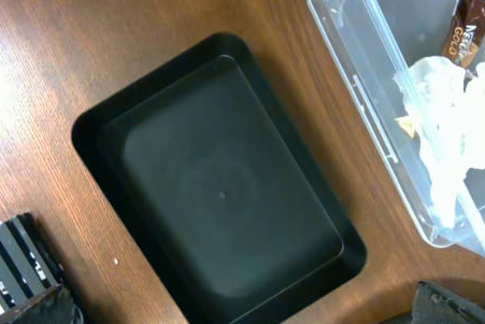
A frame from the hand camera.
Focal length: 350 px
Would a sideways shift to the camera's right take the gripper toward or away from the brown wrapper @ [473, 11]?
Toward

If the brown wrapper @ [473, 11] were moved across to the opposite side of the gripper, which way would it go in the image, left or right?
Left

